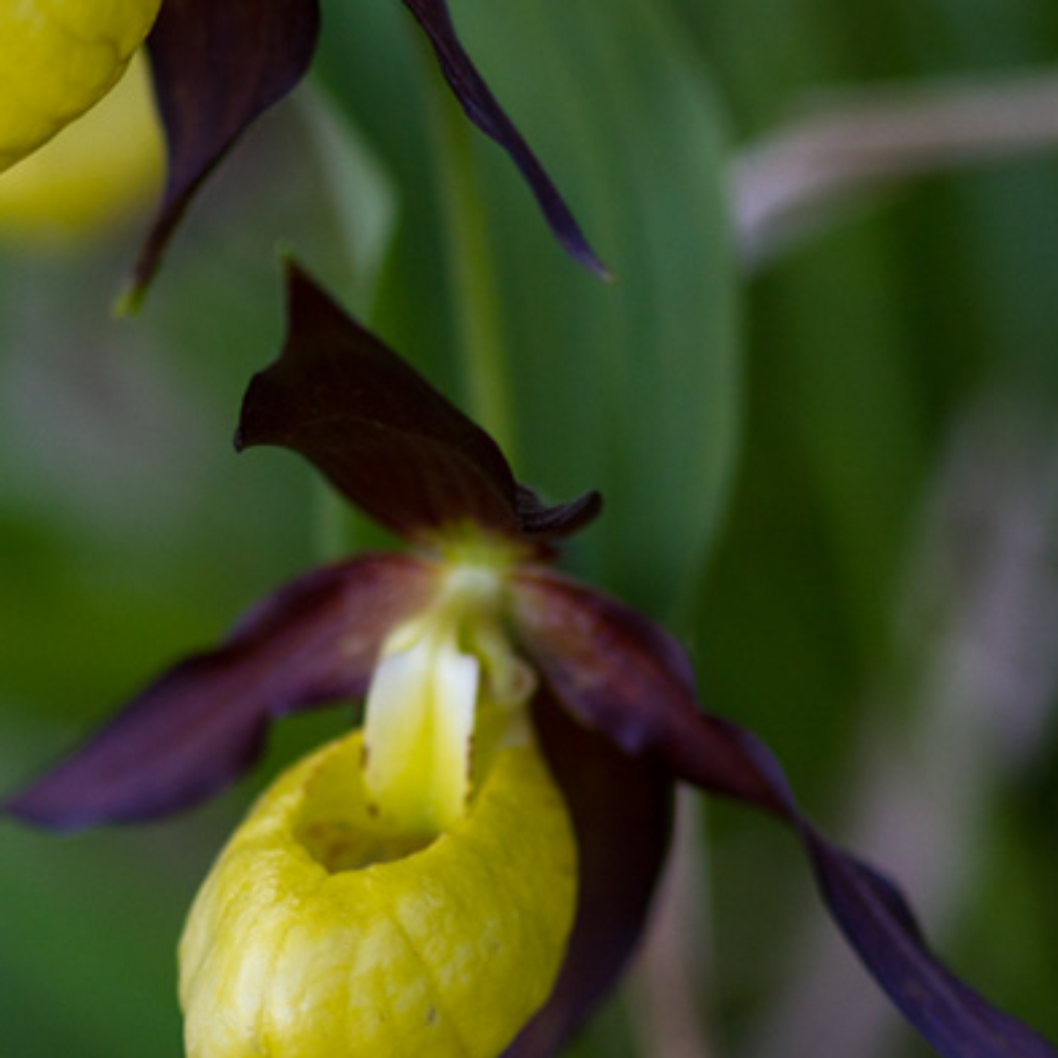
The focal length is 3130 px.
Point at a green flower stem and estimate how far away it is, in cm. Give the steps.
Location: (471, 269)
Edge pixels: (428, 55), (519, 463)
Span in pixels = √((519 - 428)² + (463 - 55)²) = 418 px
Actual span ≈ 2.9 cm
Depth = focal length · actual span / span in pixels = 3130 · 2.9 / 418 = 21.7 cm
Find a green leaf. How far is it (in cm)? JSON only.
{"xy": [608, 162], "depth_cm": 23.5}
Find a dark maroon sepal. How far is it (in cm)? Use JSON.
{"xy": [162, 718], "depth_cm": 23.3}
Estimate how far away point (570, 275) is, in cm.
22.9
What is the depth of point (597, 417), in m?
0.229
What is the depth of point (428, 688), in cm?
22.1
